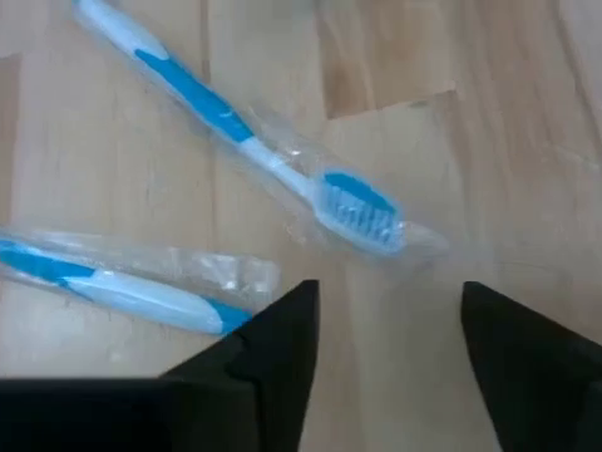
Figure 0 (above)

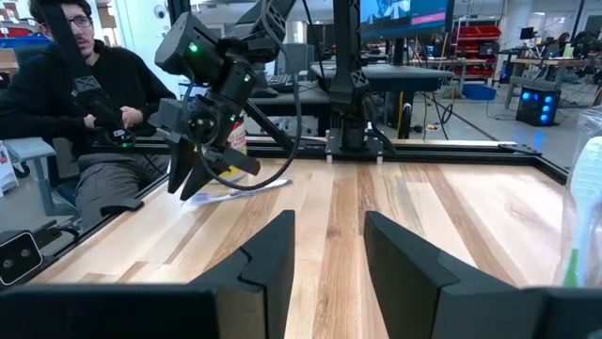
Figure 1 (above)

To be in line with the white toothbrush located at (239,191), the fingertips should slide 11.8 centimetres to the left.
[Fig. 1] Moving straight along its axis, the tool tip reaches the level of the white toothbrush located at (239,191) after 38.9 centimetres.
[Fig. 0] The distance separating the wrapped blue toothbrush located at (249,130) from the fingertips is 7.8 centimetres.
